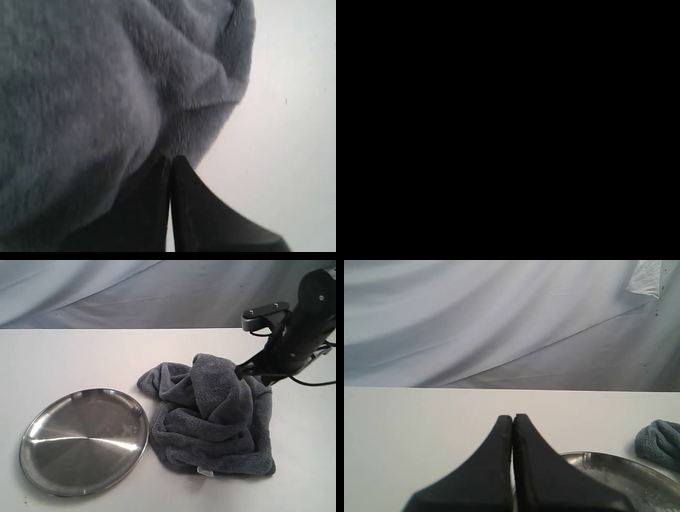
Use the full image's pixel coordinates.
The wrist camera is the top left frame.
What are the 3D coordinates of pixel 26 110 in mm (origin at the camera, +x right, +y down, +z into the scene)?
(-67, -3, 124)

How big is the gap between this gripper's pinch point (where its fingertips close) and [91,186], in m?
0.057

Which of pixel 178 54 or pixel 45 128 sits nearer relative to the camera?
pixel 45 128

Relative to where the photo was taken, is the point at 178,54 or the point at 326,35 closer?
the point at 178,54

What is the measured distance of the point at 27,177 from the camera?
0.421ft

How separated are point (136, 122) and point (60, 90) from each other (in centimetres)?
4.7

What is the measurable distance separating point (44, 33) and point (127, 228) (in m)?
0.101

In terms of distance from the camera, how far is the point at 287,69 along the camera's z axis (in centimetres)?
24.5

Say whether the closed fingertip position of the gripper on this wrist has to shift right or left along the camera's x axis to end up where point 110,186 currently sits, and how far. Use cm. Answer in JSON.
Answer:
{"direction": "left", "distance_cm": 3.6}

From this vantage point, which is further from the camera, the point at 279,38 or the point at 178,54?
the point at 279,38

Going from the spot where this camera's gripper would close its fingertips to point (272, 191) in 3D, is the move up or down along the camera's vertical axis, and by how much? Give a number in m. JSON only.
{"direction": "down", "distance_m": 0.040}

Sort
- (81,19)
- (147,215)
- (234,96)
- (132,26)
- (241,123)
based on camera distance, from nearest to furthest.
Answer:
(147,215), (81,19), (132,26), (234,96), (241,123)

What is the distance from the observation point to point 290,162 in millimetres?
253

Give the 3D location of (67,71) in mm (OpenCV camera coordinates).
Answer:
(-48, -21, 125)

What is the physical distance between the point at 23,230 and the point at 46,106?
0.069 meters

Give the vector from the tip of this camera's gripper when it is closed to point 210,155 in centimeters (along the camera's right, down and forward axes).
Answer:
(3.9, 0.4, 12.4)

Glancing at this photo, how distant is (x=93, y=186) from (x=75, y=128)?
0.041 metres

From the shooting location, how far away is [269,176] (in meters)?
0.252

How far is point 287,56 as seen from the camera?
0.801 ft

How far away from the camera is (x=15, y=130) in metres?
0.124

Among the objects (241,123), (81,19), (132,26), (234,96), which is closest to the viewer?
(81,19)

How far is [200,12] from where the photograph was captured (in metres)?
0.192

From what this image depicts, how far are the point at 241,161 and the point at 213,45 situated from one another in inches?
4.43

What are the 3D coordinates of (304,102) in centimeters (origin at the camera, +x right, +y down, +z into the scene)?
(13.1, -1.2, 24.9)

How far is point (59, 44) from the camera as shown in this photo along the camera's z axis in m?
0.123

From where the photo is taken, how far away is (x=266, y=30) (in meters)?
0.240

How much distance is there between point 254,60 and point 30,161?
20.0 centimetres
